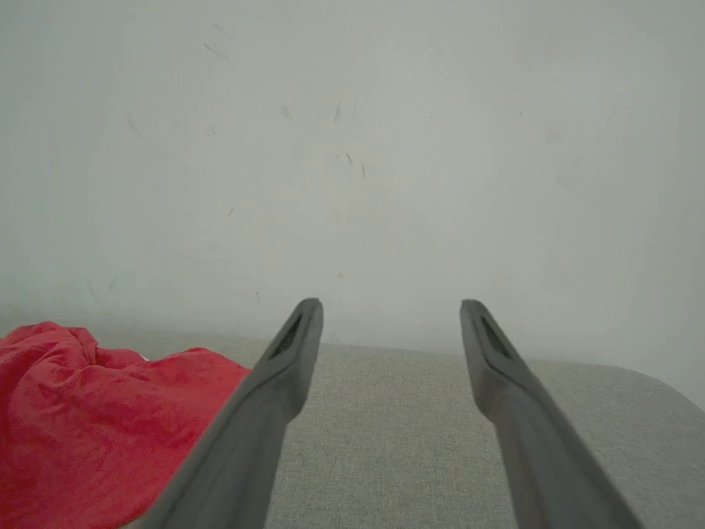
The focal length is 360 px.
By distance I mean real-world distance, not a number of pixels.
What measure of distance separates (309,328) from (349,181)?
39.9cm

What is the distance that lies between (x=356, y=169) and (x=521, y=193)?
21.9cm

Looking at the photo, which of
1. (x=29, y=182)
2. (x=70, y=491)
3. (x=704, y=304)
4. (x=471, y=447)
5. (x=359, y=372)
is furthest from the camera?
(x=29, y=182)

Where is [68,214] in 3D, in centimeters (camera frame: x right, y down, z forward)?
(-40.6, -7.2, 55.4)

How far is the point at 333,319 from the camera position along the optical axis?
56.6 cm

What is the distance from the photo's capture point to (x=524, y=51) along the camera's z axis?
0.395 metres

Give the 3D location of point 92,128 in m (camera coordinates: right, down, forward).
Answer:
(-0.338, -0.178, 0.499)

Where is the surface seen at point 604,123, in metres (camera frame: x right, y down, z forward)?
(0.309, -0.174, 0.409)

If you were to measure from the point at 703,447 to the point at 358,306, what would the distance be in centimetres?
42.2

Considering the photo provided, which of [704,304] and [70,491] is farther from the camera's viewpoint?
[704,304]

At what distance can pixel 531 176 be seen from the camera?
17.46 inches

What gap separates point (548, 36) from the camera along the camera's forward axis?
38.6 cm

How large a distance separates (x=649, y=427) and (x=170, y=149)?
63.4cm

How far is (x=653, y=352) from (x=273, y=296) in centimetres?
59.8

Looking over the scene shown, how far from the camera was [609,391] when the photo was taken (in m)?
0.365

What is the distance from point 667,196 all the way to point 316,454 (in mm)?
522

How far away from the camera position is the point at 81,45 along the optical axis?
0.461 meters

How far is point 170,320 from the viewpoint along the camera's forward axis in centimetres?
60.7

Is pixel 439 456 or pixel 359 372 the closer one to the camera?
pixel 439 456

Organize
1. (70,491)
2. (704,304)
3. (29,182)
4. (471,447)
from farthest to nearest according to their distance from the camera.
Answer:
(29,182) → (704,304) → (471,447) → (70,491)

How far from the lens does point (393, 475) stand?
10.30 inches

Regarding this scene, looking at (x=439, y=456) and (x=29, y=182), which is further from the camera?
(x=29, y=182)

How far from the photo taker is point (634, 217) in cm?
44.5
